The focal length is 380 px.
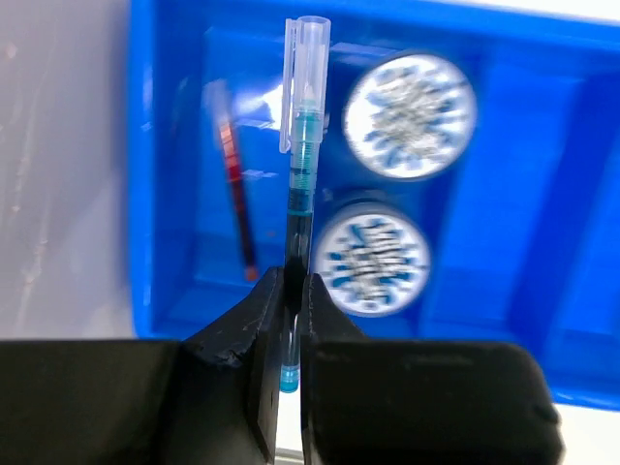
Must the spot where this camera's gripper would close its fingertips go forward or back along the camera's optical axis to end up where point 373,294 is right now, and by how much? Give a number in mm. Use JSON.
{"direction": "forward", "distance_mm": 65}

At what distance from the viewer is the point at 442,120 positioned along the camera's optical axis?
0.187 meters

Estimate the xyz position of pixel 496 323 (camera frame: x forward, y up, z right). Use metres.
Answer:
(0.291, -0.067, 0.144)

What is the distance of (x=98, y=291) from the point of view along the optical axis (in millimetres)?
202

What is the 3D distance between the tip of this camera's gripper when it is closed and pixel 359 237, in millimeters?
68

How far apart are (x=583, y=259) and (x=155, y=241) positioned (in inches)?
9.80

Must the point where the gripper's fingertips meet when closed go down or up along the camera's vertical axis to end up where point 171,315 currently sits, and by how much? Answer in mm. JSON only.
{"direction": "down", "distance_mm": 34}

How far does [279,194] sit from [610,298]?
26.3cm

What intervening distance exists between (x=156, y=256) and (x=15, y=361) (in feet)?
0.618

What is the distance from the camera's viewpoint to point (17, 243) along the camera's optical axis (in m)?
0.142

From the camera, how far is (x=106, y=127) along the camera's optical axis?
0.606 ft

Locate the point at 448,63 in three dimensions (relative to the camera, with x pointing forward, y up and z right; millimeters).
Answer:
(179, 82, 65)

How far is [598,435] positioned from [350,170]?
0.321 m

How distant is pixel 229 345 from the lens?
0.250 ft

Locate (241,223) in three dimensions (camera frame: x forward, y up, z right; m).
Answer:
(0.275, 0.009, -0.049)

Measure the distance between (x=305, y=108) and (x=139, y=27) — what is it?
0.106 metres

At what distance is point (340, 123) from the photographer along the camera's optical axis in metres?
0.253

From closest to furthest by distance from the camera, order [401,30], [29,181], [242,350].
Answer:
[242,350], [29,181], [401,30]

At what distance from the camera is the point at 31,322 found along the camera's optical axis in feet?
0.512

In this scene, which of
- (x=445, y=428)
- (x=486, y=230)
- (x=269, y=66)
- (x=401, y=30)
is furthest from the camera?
(x=486, y=230)

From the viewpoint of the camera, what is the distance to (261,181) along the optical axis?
0.270 metres

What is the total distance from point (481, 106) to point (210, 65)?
0.180 m

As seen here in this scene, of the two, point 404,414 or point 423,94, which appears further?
point 423,94

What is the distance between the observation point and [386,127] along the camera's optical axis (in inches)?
7.44

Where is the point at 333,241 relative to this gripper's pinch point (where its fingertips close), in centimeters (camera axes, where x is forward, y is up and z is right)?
(5.9, 1.4, 1.9)

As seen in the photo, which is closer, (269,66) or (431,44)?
(431,44)
